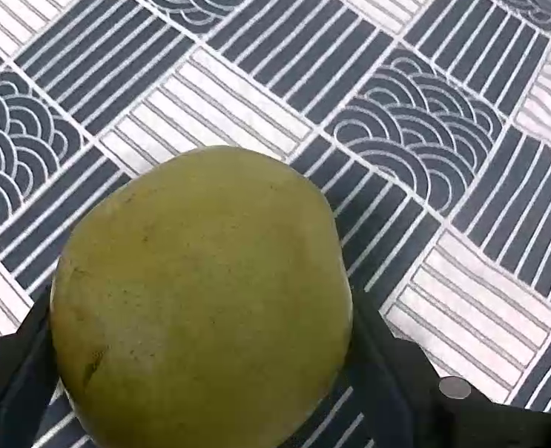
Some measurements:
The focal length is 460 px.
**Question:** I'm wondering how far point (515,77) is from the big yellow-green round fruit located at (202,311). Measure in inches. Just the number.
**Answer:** 8.8

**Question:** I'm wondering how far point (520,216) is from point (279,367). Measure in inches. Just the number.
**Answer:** 6.6

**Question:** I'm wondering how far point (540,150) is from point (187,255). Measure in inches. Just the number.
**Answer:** 8.0

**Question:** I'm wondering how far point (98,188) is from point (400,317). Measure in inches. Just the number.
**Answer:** 5.6

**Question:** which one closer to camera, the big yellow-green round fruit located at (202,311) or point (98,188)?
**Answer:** big yellow-green round fruit located at (202,311)

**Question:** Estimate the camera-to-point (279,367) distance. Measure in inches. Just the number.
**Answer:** 3.2

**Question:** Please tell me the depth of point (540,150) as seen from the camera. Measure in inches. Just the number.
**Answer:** 8.1

